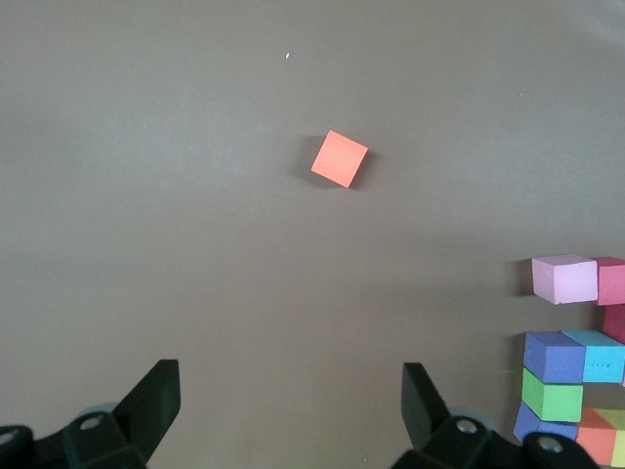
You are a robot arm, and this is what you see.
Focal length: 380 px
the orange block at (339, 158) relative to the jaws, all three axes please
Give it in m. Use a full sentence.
My fingers reach the orange block at (339, 158) once I move 0.043 m to the right, 0.142 m up and 0.386 m forward.
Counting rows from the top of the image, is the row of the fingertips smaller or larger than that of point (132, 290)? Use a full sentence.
The row number is larger for the fingertips.
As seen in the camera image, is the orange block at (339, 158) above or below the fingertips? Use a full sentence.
The orange block at (339, 158) appears above the fingertips in the camera image.
